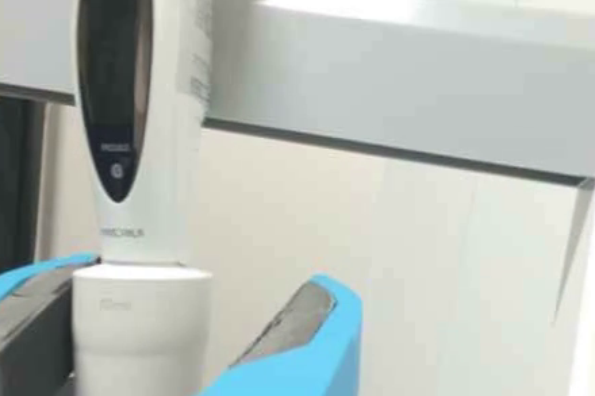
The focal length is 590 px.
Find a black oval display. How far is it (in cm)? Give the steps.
Position in the image: (115, 15)
Endpoints: (77, 56), (150, 56)
Span in the image = 150 − 77 = 73 px
Real span ≈ 1.8 cm
Depth = focal length × real span ÷ span in the image = 590 × 1.8 ÷ 73 = 14.5 cm
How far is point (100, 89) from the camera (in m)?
0.149
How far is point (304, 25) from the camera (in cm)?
18.1
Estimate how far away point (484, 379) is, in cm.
29.7
